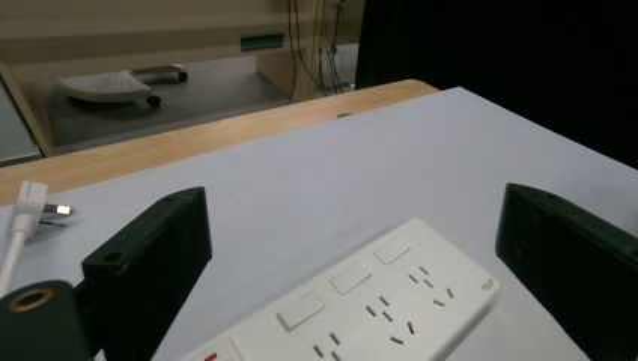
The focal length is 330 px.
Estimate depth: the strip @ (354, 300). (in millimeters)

About 218 millimeters

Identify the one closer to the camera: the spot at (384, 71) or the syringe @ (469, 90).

I don't see any syringe in this image.

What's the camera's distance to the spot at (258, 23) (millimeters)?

About 1413 millimeters

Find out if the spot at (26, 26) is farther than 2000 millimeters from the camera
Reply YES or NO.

NO

